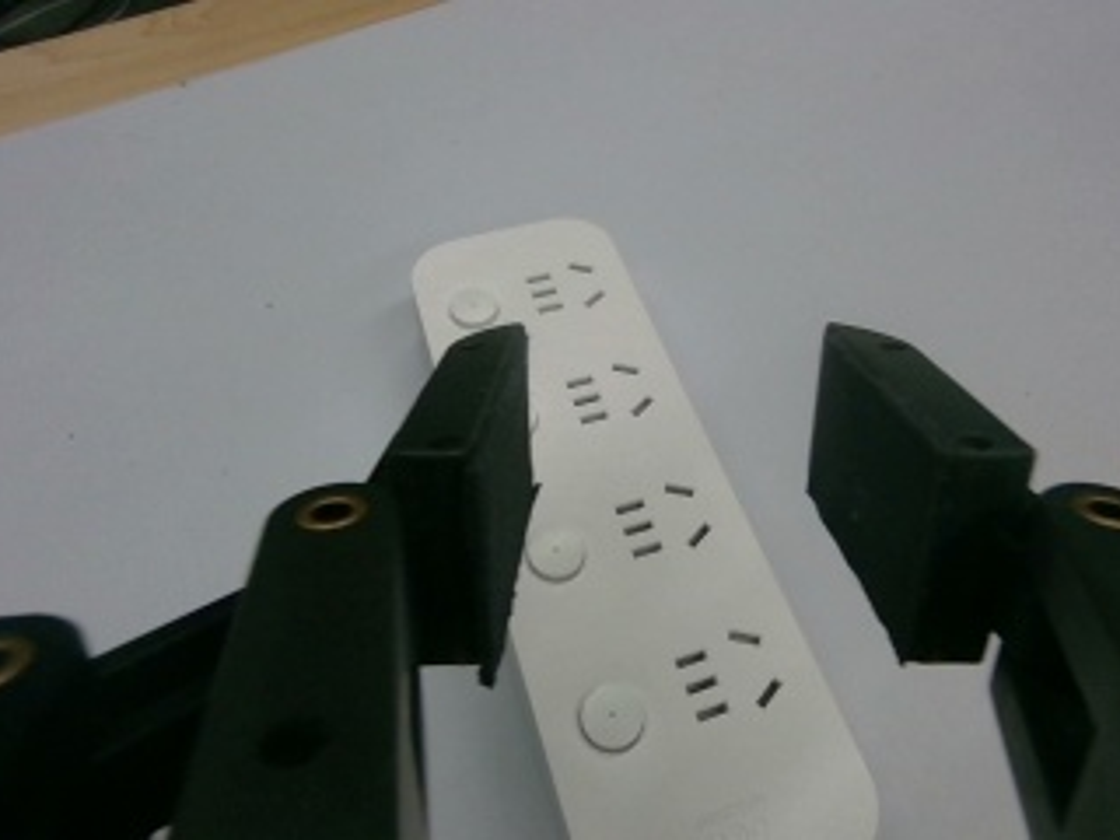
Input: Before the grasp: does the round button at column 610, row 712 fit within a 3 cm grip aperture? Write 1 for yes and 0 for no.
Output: 1
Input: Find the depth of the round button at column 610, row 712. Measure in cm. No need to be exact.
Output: 17 cm
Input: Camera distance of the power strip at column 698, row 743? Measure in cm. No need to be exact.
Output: 17 cm
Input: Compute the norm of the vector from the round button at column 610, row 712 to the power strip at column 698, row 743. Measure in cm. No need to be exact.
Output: 2 cm
